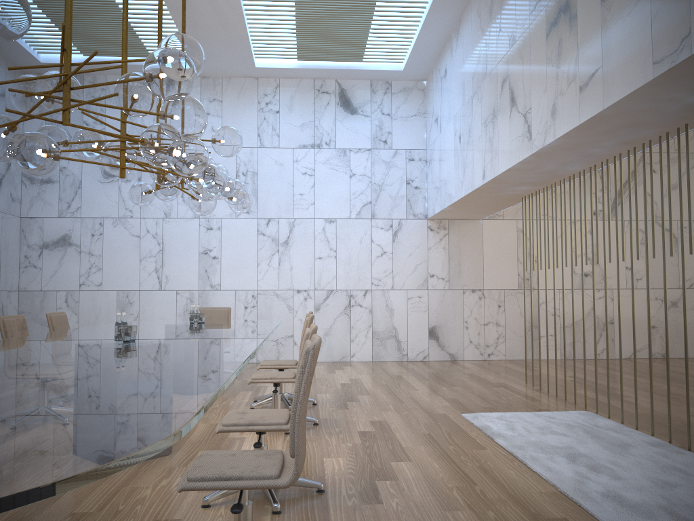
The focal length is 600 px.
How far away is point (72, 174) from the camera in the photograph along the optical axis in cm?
1032

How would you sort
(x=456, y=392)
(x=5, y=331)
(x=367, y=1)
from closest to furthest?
(x=5, y=331)
(x=456, y=392)
(x=367, y=1)

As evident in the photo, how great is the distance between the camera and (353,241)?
10580mm

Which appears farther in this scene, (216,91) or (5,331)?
(216,91)

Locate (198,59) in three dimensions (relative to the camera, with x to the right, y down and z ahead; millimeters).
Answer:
(-898, -1213, 3627)

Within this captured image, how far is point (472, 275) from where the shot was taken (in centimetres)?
1069

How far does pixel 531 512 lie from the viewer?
10.7 feet

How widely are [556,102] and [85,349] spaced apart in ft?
13.7

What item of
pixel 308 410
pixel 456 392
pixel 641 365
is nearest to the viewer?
pixel 308 410

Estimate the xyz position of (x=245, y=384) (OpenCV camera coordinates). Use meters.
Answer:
(-1.34, 1.63, 7.91)

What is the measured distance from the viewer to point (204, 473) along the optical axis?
243 cm

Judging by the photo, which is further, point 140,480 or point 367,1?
point 367,1

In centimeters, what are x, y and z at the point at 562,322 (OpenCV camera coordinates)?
(385, 111, 1075)

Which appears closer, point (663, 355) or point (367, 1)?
point (367, 1)

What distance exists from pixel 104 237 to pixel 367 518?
8.49m

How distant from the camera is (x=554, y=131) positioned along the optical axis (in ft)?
17.1

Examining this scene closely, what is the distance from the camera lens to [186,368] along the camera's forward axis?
284 cm

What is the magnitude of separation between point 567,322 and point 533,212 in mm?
3912

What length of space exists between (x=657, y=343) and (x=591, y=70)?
7916 millimetres

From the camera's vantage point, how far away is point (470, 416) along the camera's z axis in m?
5.73

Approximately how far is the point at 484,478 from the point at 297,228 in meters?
7.17

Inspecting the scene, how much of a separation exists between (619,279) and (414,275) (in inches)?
207

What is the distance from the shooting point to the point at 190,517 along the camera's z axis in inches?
126
